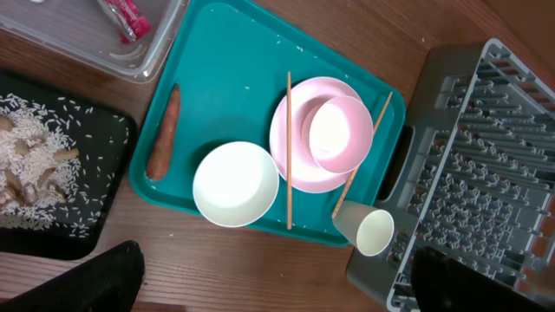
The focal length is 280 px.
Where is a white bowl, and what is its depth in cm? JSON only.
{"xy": [236, 182], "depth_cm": 40.7}
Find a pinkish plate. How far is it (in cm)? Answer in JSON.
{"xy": [318, 89], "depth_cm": 44.3}
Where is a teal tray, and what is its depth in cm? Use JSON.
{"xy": [238, 48], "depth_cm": 39.5}
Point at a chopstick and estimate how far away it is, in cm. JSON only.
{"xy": [345, 191], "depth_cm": 47.8}
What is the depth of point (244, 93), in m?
0.409
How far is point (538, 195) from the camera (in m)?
0.675
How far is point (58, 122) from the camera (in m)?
0.326
